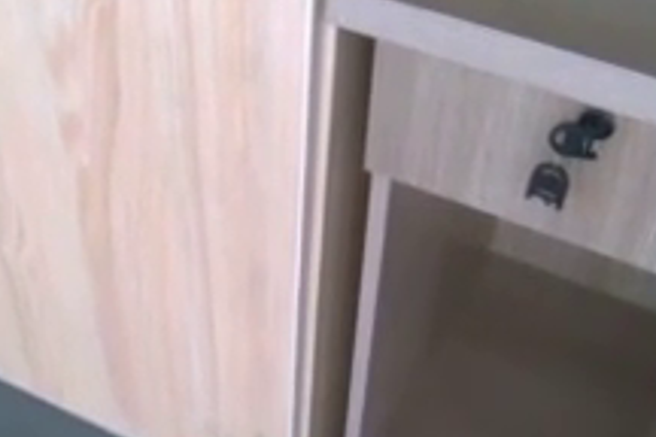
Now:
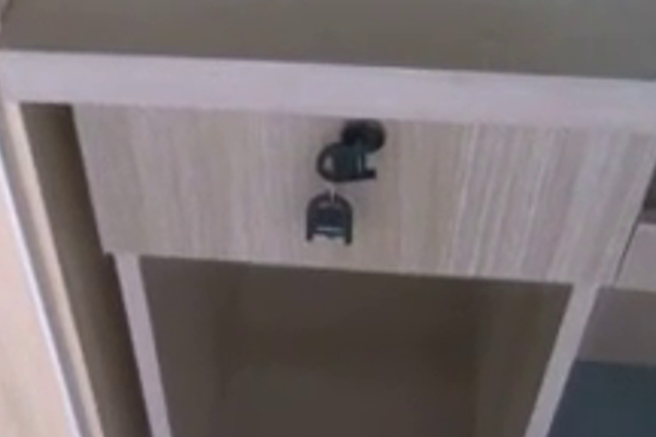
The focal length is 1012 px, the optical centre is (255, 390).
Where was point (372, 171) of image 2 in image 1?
[594, 154]
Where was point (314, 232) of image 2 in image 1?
[533, 192]
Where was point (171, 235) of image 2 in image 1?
[421, 167]
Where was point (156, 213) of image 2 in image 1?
[415, 146]
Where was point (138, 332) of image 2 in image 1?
[369, 247]
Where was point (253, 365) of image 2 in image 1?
[460, 336]
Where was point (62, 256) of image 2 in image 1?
[330, 163]
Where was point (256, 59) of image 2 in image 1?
[527, 36]
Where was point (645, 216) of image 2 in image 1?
out of view
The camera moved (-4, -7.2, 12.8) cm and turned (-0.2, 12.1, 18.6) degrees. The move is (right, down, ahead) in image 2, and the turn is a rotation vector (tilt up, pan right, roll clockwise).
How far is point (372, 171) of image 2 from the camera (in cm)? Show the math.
In image 1: (594, 154)
Lens distortion: small
Corrected for the turn = (594, 154) rotated by (0.2, -12.1, -18.6) degrees = (284, 101)
Shift in x = 284 − 372 = -88 px
Pixels from centre = 284 − 255 = 29 px
Depth = (focal length × move right − pixels from centre × move ahead) / shift = (1012 × (-4) − 29 × 12.8) / (-88) = (-4048 − 371.2) / (-88) = -4419.2 / (-88) = 50.2 cm
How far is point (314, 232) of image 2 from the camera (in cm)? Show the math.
In image 1: (533, 192)
Lens distortion: small
Corrected for the turn = (533, 192) rotated by (0.2, -12.1, -18.6) degrees = (241, 151)
Shift in y = 151 − 232 = -81 px
Pixels from centre = 151 − 390 = -239 px
Depth = (focal length × move down − pixels from centre × move ahead) / shift = (1012 × (-7.2) − (-239) × 12.8) / (-81) = (-7286.4 − (-3059.2)) / (-81) = -4227.2 / (-81) = 52.2 cm
